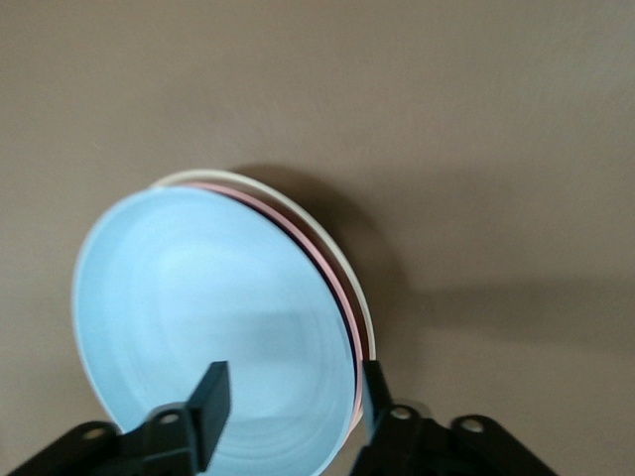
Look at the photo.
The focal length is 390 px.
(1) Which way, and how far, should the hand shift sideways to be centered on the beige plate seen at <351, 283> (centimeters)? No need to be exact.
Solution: right 3
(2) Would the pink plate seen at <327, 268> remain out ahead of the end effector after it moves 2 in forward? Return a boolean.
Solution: false
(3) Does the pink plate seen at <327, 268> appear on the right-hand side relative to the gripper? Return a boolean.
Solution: true
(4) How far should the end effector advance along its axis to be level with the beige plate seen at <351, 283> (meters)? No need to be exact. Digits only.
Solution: 0.03
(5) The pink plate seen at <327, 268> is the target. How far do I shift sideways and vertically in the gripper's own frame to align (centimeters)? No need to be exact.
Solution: right 1 / up 4
